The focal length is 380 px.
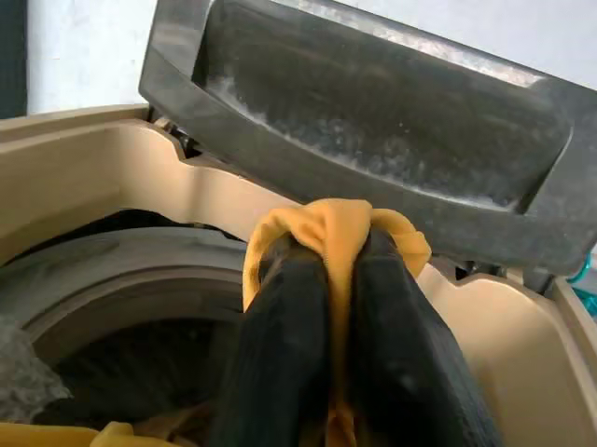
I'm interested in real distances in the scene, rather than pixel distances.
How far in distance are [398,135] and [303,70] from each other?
4.25 inches

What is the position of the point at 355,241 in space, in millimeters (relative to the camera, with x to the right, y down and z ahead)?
(11, 4, 73)

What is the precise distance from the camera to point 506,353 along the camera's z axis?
1.031ft

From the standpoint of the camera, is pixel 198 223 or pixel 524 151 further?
pixel 198 223

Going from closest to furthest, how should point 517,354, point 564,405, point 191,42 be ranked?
point 564,405 → point 517,354 → point 191,42

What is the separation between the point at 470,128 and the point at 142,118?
1.096 ft

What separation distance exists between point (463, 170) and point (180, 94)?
284 mm

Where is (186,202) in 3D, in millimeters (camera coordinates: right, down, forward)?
(-121, -18, 414)

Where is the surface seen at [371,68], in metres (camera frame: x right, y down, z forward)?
(0.066, -0.134, 0.340)

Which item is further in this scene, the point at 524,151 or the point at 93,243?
the point at 93,243

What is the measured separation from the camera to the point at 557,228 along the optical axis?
1.042 ft

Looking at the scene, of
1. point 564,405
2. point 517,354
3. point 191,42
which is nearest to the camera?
point 564,405

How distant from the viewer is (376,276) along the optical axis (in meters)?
0.063

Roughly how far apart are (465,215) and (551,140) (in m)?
0.089

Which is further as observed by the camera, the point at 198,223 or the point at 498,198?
the point at 198,223

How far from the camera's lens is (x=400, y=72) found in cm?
33.4

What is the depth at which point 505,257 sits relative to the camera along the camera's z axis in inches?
13.14

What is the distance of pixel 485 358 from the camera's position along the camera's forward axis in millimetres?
330

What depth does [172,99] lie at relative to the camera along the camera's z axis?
391 millimetres

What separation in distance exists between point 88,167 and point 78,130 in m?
0.033

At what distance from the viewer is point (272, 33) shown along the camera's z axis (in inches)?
13.86

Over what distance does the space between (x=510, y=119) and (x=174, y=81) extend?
314 mm

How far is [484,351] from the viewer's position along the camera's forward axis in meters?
0.333
